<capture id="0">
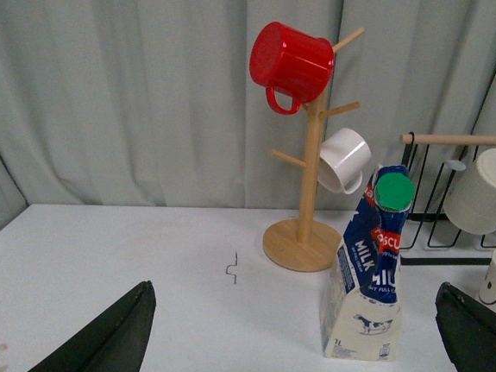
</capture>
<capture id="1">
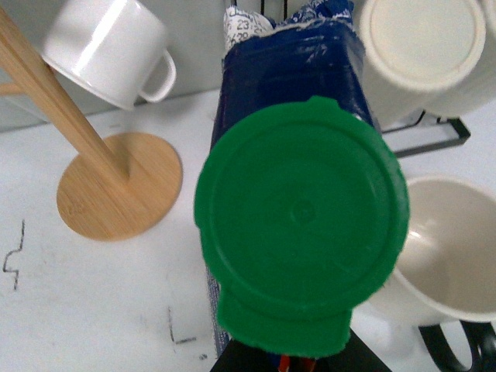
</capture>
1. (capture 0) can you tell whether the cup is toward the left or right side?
right
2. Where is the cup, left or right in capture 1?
left
